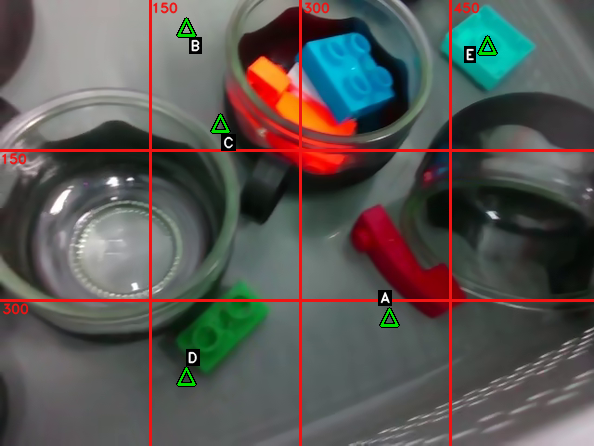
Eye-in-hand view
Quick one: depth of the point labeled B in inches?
Roughly 10.1 inches.

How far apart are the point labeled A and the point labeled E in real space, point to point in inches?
approx 5.7 inches

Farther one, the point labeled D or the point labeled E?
The point labeled E is the farther one.

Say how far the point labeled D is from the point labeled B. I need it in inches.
Roughly 6.1 inches in a straight line.

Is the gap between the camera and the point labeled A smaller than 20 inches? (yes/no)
Yes.

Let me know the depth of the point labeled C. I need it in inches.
Looks like 9.5 inches.

